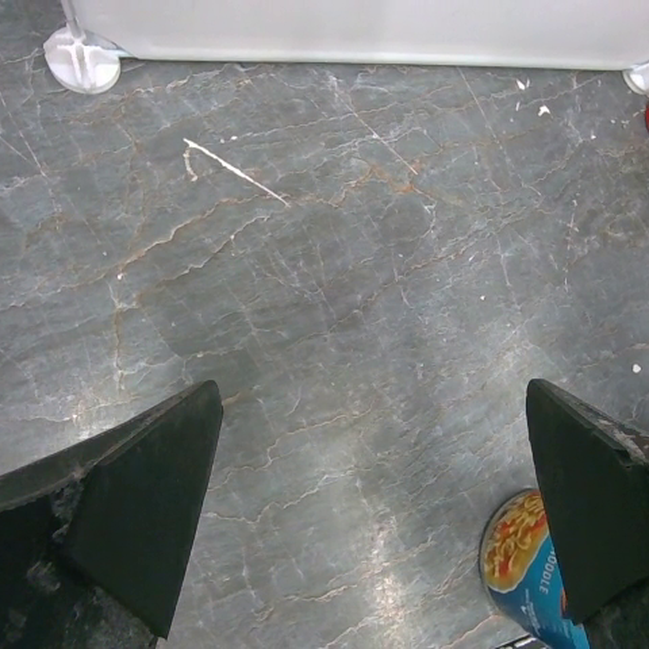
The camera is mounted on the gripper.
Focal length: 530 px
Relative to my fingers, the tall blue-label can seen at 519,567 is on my right.
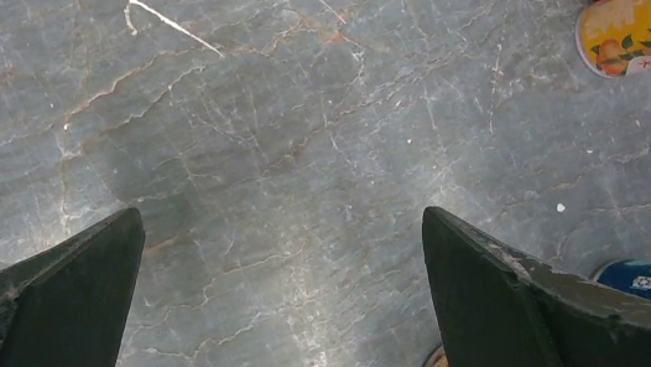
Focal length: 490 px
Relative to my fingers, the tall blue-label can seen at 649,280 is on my right.
